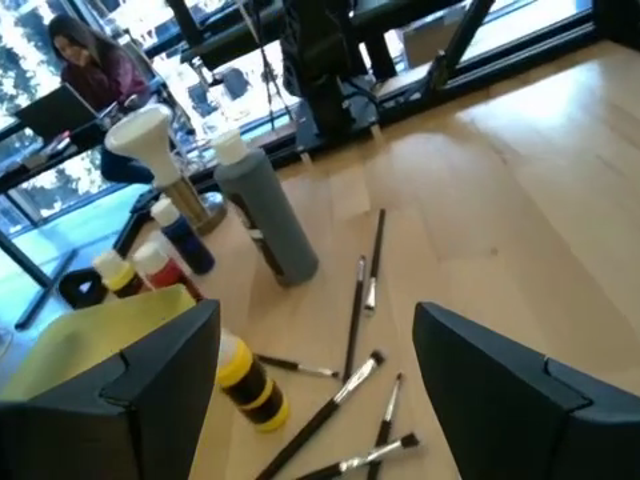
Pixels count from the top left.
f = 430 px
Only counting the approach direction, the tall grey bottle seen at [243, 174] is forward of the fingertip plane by 10.6 in.
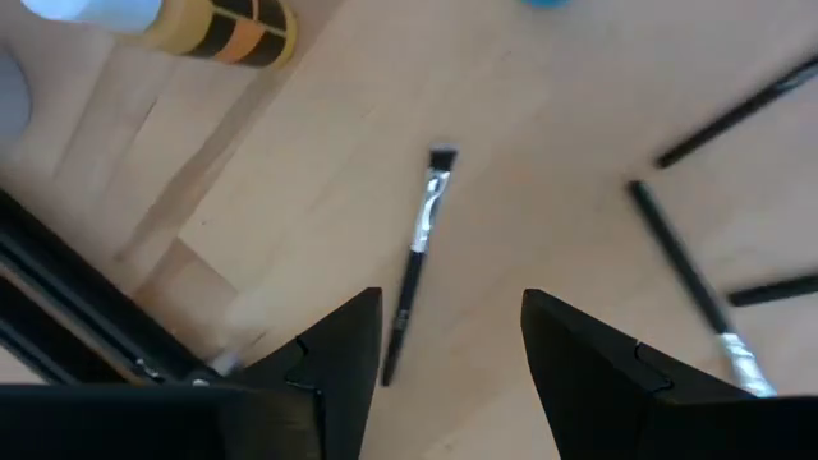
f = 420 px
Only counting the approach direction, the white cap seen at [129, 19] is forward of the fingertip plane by 1.0 in.
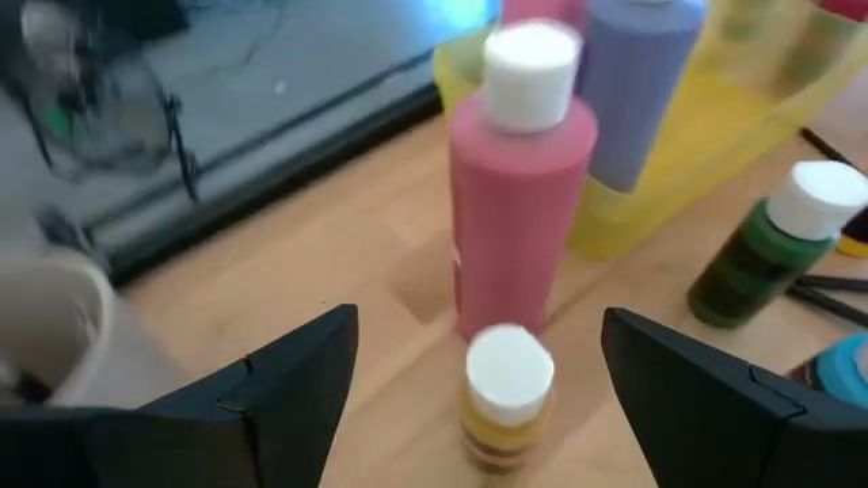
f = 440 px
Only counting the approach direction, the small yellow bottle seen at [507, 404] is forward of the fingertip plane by 0.4 in.
